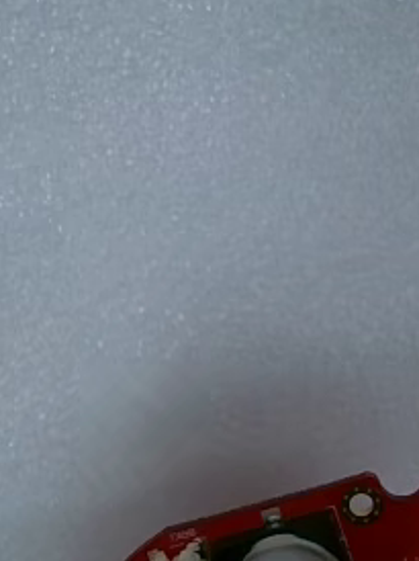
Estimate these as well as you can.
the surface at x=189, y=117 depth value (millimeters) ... 107
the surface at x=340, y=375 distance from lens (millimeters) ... 126
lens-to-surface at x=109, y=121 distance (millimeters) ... 107
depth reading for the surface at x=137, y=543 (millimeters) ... 135
